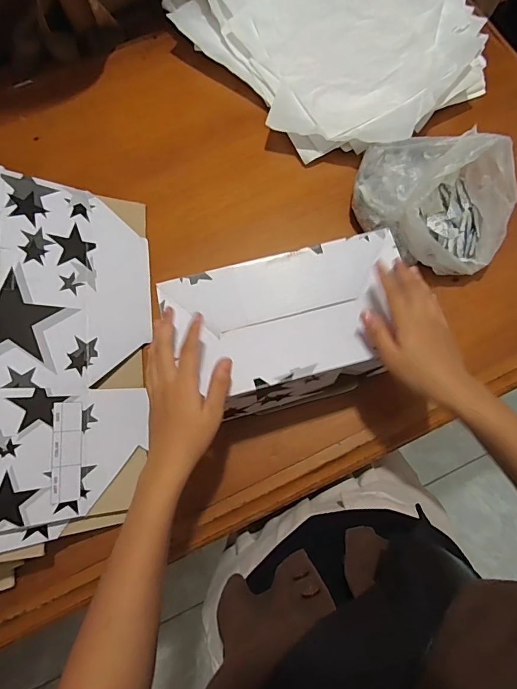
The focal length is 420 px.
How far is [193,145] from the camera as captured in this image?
0.644 meters

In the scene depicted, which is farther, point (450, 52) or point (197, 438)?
point (450, 52)

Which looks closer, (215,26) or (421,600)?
(421,600)

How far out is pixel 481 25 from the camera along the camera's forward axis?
2.088ft

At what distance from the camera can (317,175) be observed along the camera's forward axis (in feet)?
2.028

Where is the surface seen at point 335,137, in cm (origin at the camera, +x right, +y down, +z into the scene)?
(11.2, -30.2, 60.0)

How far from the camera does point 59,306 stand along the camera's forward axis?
0.513m

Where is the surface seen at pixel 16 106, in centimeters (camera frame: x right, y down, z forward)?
(-39.3, -38.9, 67.4)

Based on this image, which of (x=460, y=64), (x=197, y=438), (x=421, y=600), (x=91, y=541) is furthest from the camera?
(x=460, y=64)

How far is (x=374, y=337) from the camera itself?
1.394ft

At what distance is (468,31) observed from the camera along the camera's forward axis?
2.073ft

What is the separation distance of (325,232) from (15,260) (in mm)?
412

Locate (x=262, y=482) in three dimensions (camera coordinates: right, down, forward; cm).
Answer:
(0.5, 17.0, 52.5)

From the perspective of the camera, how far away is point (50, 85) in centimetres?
68.3

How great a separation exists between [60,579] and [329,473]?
13.60 inches

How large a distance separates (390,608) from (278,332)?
28.2cm

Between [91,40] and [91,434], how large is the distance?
0.684m

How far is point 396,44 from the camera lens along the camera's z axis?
24.91 inches

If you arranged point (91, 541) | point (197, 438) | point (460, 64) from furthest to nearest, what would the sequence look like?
point (460, 64)
point (91, 541)
point (197, 438)

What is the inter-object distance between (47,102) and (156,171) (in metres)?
0.230

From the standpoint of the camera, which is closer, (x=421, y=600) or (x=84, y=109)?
(x=421, y=600)

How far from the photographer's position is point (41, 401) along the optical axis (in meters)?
0.478

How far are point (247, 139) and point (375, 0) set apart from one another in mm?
314
